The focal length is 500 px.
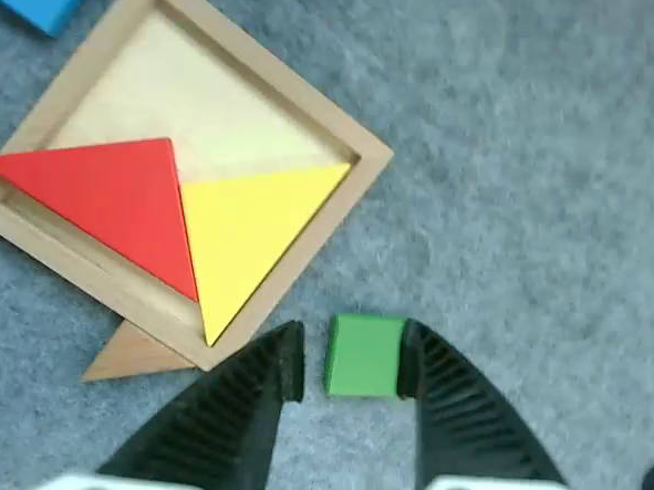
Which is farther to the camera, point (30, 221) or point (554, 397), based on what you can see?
point (554, 397)

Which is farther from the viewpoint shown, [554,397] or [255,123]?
[554,397]

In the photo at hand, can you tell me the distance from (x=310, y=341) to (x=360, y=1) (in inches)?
5.68

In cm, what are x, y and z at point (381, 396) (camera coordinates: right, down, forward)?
(2.4, 6.8, 22.5)

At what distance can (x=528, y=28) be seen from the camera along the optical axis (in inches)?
8.27

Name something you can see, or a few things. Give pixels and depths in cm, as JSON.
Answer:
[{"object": "green square", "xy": [365, 358], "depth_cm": 21.3}, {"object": "tray", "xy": [372, 153], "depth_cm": 20.4}]

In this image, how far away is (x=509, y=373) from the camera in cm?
22.9

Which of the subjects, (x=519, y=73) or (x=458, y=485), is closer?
(x=458, y=485)

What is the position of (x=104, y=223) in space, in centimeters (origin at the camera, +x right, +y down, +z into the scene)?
(-8.7, -0.8, 19.8)

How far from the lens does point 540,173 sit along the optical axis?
21.8 cm

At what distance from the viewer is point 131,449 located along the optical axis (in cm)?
8.3

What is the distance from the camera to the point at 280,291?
0.684 feet

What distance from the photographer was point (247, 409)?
0.314 ft

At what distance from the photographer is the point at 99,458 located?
221 mm

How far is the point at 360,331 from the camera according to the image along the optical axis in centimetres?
21.1

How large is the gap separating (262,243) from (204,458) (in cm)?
12.6

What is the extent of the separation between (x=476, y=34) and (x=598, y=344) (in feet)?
0.491

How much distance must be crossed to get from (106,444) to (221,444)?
163 mm
